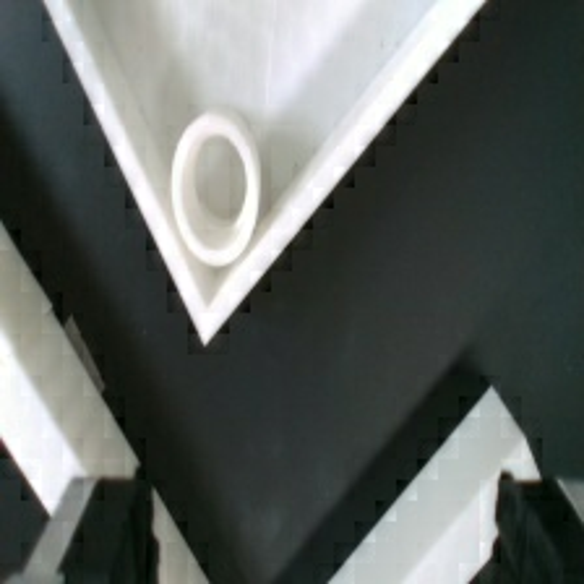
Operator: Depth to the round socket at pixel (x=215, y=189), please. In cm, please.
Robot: ~18.0 cm
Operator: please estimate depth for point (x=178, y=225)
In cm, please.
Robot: ~15.5 cm
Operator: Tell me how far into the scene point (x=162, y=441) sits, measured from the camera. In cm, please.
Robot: ~20.1 cm
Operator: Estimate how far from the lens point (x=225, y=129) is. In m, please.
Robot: ~0.151 m
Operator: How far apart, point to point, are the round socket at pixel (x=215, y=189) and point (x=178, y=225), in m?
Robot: ~0.029 m
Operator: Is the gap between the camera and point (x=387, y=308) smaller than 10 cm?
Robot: No
